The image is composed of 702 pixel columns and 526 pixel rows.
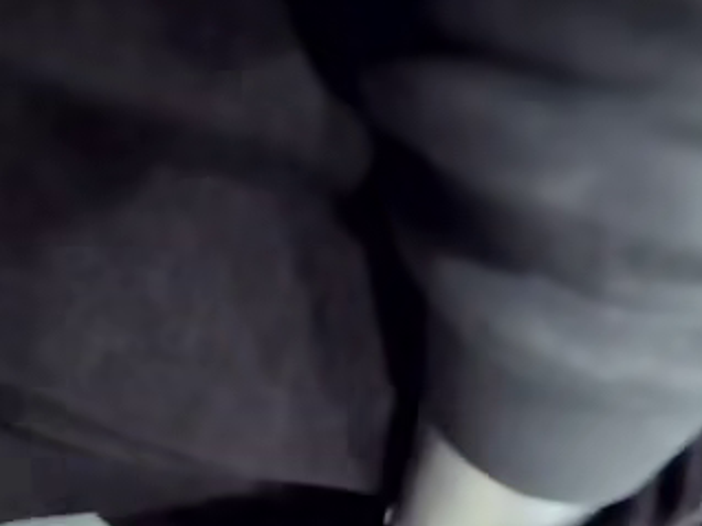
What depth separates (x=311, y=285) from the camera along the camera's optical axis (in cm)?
9.0

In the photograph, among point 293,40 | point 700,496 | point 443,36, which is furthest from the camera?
point 700,496

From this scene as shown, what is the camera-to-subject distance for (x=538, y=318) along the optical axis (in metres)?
0.066

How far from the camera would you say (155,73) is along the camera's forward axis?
0.088 meters

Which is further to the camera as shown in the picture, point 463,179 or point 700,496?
point 700,496

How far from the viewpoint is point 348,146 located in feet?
0.275

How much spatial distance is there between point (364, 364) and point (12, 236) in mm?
49

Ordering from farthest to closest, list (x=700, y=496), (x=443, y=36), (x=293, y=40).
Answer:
(x=700, y=496) → (x=293, y=40) → (x=443, y=36)

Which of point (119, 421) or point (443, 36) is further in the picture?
point (119, 421)

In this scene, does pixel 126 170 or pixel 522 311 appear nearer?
pixel 522 311

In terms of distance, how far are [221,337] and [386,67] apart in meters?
0.043

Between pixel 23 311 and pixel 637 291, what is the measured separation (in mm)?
75

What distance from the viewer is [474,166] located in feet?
0.205

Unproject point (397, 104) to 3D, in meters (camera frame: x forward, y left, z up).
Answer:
(0.065, -0.004, 0.014)

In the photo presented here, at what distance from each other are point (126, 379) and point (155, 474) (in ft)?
0.057

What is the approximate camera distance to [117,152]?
0.089m

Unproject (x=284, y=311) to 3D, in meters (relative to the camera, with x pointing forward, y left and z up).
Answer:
(0.091, 0.009, -0.007)

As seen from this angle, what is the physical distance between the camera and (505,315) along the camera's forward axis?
66mm

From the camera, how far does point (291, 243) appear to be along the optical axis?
0.296 ft

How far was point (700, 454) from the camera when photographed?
107 millimetres

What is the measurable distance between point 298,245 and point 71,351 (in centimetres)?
3.3

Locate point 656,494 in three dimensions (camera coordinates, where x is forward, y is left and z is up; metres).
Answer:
(0.100, -0.049, -0.037)

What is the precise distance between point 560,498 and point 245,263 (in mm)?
50
